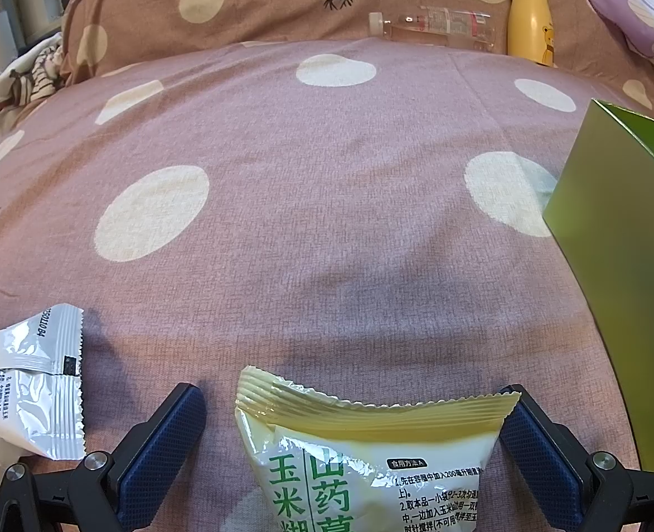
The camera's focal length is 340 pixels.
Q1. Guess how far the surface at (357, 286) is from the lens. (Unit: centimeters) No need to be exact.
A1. 13 centimeters

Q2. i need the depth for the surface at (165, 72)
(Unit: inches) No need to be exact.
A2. 12 inches

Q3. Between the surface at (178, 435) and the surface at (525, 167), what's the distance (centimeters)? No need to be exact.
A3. 22 centimeters

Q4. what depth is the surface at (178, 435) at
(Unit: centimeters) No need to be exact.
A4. 8 centimeters

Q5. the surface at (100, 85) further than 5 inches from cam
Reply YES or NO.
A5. YES

